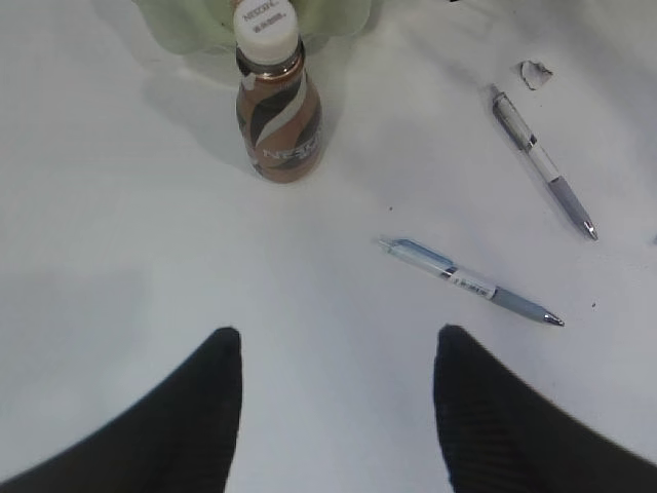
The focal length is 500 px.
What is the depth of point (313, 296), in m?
0.379
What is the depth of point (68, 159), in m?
0.400
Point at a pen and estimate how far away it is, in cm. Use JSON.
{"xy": [432, 262], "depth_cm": 38.0}
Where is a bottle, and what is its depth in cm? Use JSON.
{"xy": [279, 107], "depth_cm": 29.8}
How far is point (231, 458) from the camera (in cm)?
10.8
